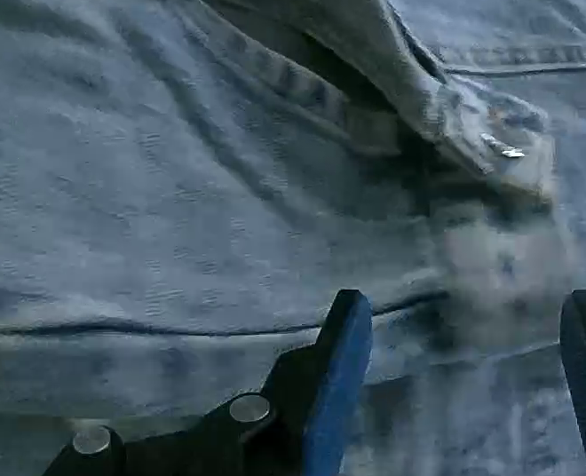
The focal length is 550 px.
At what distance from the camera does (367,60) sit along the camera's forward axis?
0.557 ft

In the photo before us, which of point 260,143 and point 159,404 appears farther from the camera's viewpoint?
point 260,143

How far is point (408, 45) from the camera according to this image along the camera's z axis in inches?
6.73

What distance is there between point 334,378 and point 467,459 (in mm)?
125

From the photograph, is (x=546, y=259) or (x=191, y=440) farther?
(x=546, y=259)

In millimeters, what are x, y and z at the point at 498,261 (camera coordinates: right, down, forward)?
(71, 9, 180)

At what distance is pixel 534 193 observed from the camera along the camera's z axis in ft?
0.596

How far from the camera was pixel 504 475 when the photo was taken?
0.624ft

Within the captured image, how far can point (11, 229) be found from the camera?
144 mm

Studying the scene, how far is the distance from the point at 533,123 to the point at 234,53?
11.9 centimetres

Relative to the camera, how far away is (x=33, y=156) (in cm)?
14.9

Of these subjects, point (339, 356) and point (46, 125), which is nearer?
point (339, 356)

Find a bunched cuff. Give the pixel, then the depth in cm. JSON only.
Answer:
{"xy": [486, 133], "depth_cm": 17.8}

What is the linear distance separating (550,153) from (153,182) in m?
0.145

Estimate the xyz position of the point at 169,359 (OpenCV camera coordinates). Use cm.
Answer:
(-3.7, 3.5, 15.4)

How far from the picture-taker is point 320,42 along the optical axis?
176 mm

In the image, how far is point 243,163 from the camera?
6.77 inches

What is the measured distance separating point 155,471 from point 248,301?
3.49 inches
